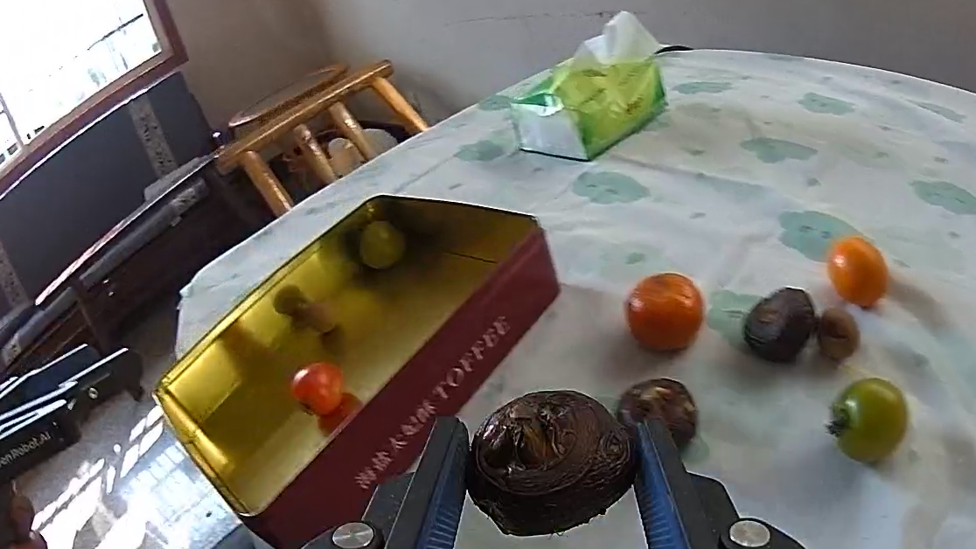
Input: If someone denied that the green tissue pack is farther from the camera than the dark brown wrinkled fruit at [550, 460], would they be right or wrong?
(A) right
(B) wrong
Output: (B) wrong
Input: With a close-up lens at one fixed working distance, which of the green tomato at [870, 409] or the green tissue pack would take less scanning to image completely?
(A) the green tissue pack
(B) the green tomato
Output: (B) the green tomato
Input: If a label said the green tomato at [870, 409] is longer than the green tissue pack, would the label be inaccurate?
(A) no
(B) yes
Output: (B) yes
Input: Splitting the image down the middle, would the right piece hold less or more of the green tomato at [870, 409] than the left piece?
(A) more
(B) less
Output: (A) more
Input: In a horizontally flipped copy of this photo, is the green tissue pack to the right or left of the green tomato at [870, 409]?
(A) right
(B) left
Output: (A) right
